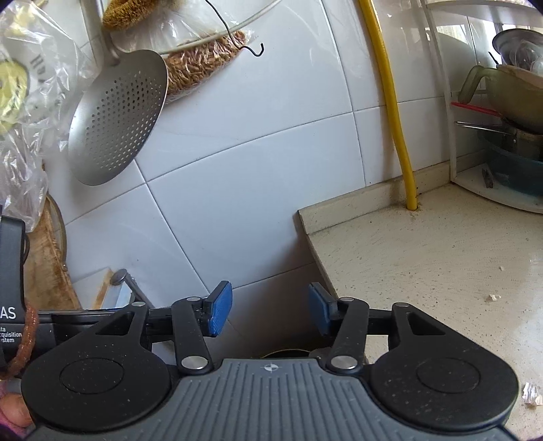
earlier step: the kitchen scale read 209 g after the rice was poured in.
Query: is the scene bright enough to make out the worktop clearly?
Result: yes, the worktop is well lit and easy to see.
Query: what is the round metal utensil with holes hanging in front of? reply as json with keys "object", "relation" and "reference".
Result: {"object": "metal utensil with holes", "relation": "in front of", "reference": "white tiled wall"}
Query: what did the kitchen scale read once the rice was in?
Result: it read 209 g.
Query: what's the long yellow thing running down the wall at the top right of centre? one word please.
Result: hose
Query: From where this photo was taken, how far away is the dish rack seen at (453, 144)? (in centimetres)
Result: 35.8 cm.
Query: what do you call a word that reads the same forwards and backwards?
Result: a palindrome
